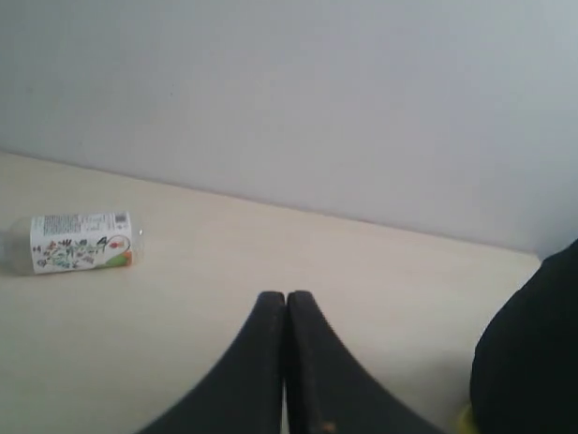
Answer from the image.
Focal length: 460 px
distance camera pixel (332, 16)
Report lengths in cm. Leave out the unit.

61.7

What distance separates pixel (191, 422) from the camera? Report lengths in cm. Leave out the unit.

6.5

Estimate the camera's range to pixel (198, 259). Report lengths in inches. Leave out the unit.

24.8

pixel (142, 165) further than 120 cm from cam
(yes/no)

no

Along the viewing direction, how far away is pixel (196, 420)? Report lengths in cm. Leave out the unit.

6.6

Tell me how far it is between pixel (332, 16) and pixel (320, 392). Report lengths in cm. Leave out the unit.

62.2

